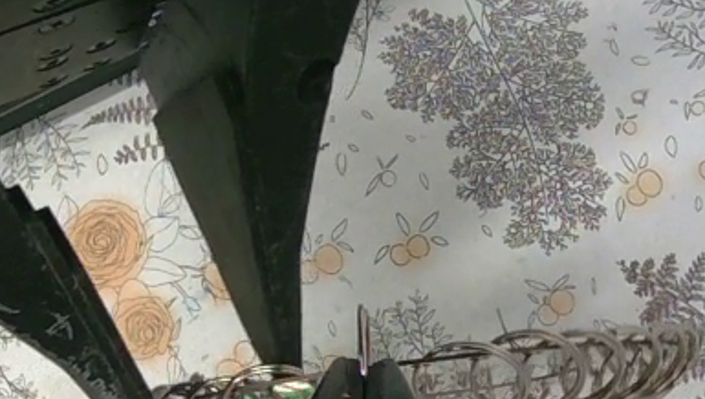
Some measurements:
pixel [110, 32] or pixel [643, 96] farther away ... pixel [643, 96]
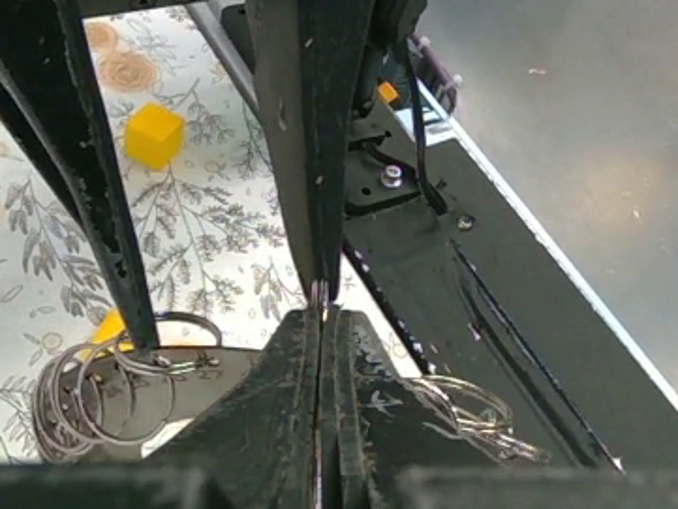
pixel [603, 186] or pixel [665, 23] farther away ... pixel [665, 23]
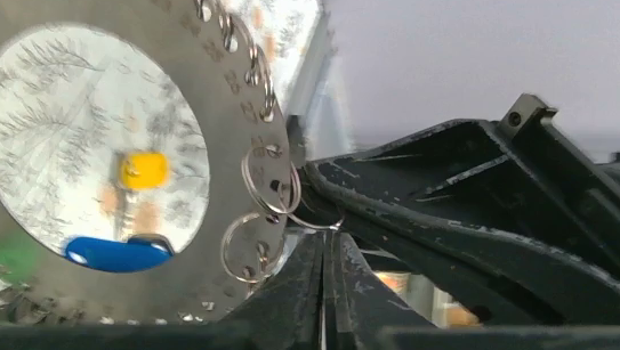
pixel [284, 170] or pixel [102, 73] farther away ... pixel [102, 73]
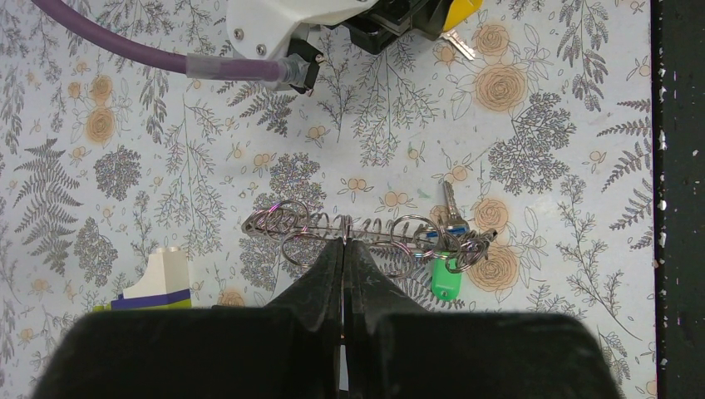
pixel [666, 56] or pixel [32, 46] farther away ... pixel [32, 46]
